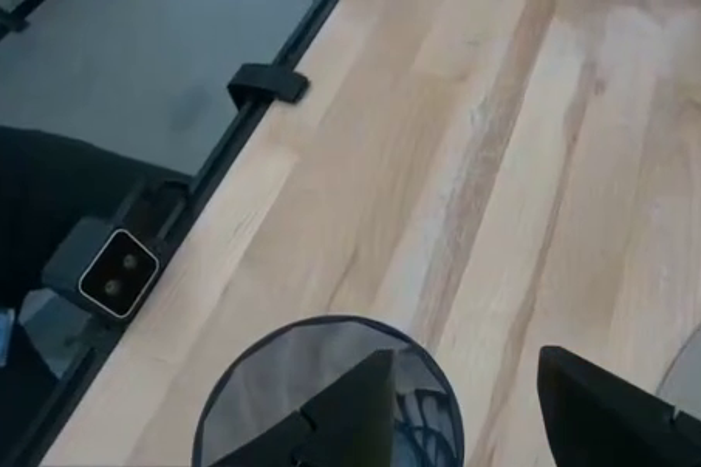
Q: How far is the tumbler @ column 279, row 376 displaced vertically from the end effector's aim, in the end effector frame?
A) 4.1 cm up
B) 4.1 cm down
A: B
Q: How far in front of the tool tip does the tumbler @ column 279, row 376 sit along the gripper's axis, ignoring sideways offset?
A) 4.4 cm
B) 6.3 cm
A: B
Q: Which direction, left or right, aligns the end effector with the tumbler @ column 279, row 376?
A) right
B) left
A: B
